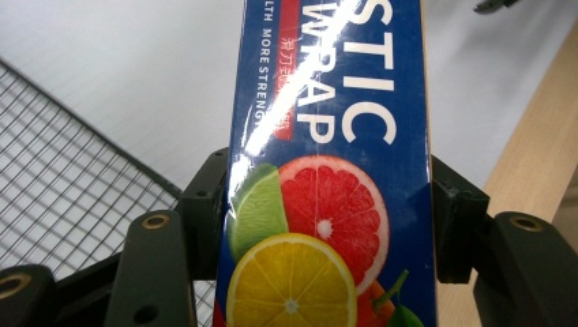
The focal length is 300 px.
**Question:** Point 207,183 — depth?
**Answer:** Approx. 8.2 cm.

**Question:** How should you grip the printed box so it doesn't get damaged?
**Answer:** Gently, without crushing its sides.

**Question:** Compared with point 361,47, is point 570,136 closer to the camera?
**Answer:** No.

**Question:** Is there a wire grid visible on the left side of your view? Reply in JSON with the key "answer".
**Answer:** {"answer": "yes"}

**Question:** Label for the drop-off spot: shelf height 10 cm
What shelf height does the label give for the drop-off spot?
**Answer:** The label gives a shelf height of 10 cm.

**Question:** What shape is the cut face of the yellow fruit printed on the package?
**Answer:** Round, like a circle.

**Question:** Along the viewing direction, how far away is the box at 327,164?
**Answer:** Approx. 8.0 cm.

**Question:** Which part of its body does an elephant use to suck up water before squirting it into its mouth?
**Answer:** Its trunk.

